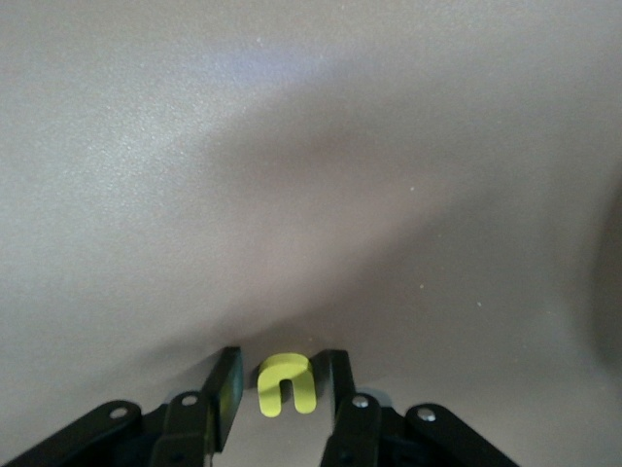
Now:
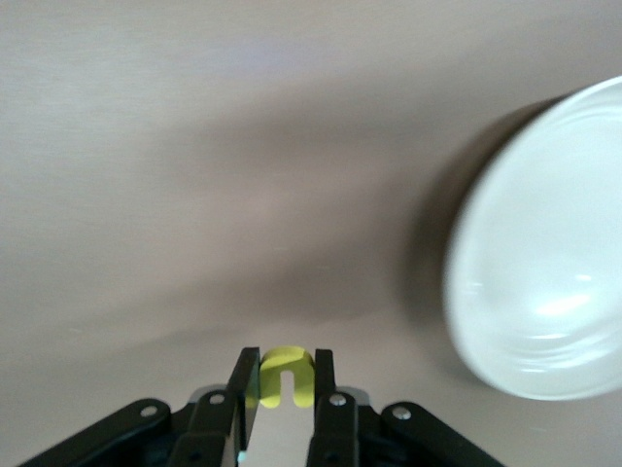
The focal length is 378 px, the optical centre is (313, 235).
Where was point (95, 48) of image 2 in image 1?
[181, 61]
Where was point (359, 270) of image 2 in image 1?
[538, 301]
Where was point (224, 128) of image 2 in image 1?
[344, 136]
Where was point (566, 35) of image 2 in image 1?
out of view
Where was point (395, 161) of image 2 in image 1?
[577, 144]
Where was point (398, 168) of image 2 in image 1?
[584, 153]
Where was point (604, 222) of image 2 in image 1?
out of view
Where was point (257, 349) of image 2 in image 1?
on the gripper
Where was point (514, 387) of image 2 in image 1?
out of view
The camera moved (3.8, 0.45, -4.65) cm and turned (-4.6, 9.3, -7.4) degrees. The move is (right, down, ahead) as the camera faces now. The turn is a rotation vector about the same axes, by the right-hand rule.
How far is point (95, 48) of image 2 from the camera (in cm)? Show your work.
Same point in image 1: (181, 61)
Lens distortion: small
Without the rotation = (181, 61) rotated by (4.6, -9.3, 7.4) degrees = (129, -13)
Parallax in y = -13 - 48 = -61 px
Pixels from centre = -13 - 235 = -248 px
Depth = (focal length × move down - pixels from centre × move ahead) / parallax = (378 × 0.45 - (-248) × (-4.65)) / (-61) = (170.1 - 1153.2) / (-61) = -983.1 / (-61) = 16.1 cm
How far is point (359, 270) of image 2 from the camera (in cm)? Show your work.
Same point in image 1: (538, 301)
Lens distortion: small
Without the rotation = (538, 301) rotated by (4.6, -9.3, 7.4) degrees = (452, 288)
Parallax in x = 452 - 359 = 93 px
Pixels from centre = 452 - 313 = 139 px
Depth = (focal length × move right - pixels from centre × move ahead) / parallax = (378 × 3.8 - 139 × (-4.65)) / 93 = (1436.4 - (-646.35)) / 93 = 2082.75 / 93 = 22.4 cm
